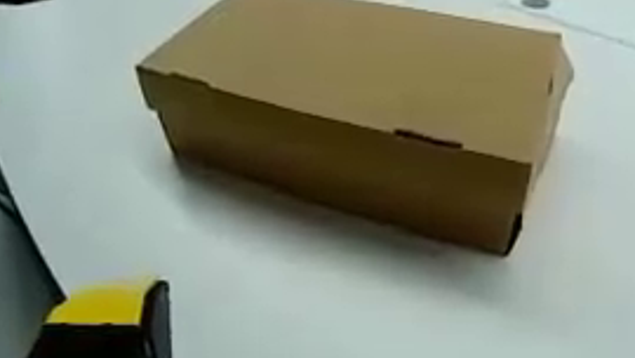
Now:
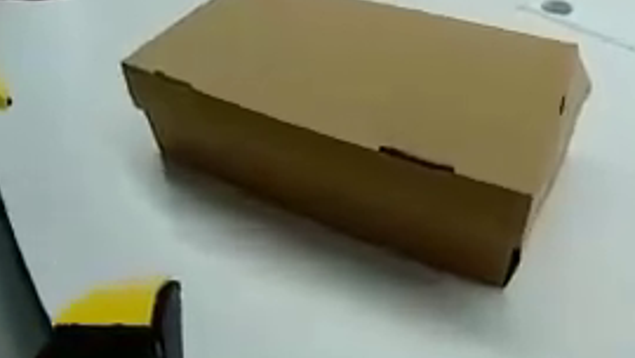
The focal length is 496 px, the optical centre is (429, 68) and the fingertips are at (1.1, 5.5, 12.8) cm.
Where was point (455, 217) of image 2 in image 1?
[460, 193]
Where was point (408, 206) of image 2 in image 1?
[415, 184]
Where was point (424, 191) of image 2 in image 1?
[432, 170]
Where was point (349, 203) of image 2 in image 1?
[360, 186]
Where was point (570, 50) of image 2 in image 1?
[554, 40]
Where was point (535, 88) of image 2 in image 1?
[522, 75]
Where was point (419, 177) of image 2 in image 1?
[428, 156]
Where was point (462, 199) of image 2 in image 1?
[468, 174]
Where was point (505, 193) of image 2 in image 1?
[510, 165]
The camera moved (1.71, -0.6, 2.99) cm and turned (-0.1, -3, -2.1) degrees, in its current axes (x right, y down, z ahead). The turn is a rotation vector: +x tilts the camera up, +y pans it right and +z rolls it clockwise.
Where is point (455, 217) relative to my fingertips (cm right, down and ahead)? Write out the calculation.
Same point in image 1: (460, 193)
Lens distortion: small
Without the rotation = (460, 193) rotated by (0.1, 3, 2.1) degrees = (482, 194)
Disparity in x = 482 − 455 = 27 px
Pixels from centre = 482 − 429 = 53 px
Depth = (focal length × move right − pixels from centre × move ahead) / disparity = (496 × 1.71 − 53 × 2.99) / 27 = (848.16 − 158.47) / 27 = 689.69 / 27 = 25.5 cm
Right of the camera ≈ 1.4 cm
Down from the camera ≈ 7.9 cm
Offset = (right, down, depth) − fingertips = (1.4, 7.9, 25.5) − (1.1, 5.5, 12.8) = (0.3, 2.4, 12.7) cm
Is that point where the fingertips would close? no
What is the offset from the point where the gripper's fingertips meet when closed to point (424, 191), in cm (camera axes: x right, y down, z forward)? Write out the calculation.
Same point in image 1: (432, 170)
Lens distortion: small
Without the rotation = (432, 170) rotated by (0.1, 3, 2.1) degrees = (454, 170)
Disparity in x = 454 − 424 = 30 px
Pixels from centre = 454 − 429 = 25 px
Depth = (focal length × move right − pixels from centre × move ahead) / disparity = (496 × 1.71 − 25 × 2.99) / 30 = (848.16 − 74.75) / 30 = 773.41 / 30 = 25.8 cm
Right of the camera = (x − centre x) × depth / focal length = (424 − 429) × 25.8 / 496 = -0.3 cm
Down from the camera = (y − centre y) × depth / focal length = (191 − 68) × 25.8 / 496 = 6.4 cm
Offset = (right, down, depth) − fingertips = (-0.3, 6.4, 25.8) − (1.1, 5.5, 12.8) = (-1.4, 0.9, 13.0) cm
Is that point where the fingertips would close? no
